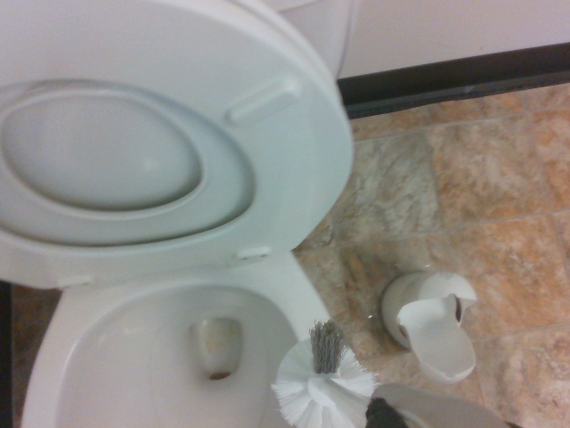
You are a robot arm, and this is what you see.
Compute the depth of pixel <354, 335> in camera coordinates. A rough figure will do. Approx. 91 cm.
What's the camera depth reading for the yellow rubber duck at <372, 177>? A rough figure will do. I can't spot any yellow rubber duck.
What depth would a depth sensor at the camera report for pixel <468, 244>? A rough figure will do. Approx. 95 cm.
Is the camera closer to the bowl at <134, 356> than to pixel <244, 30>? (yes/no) No.
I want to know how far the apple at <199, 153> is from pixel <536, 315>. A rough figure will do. I can't see the apple here.
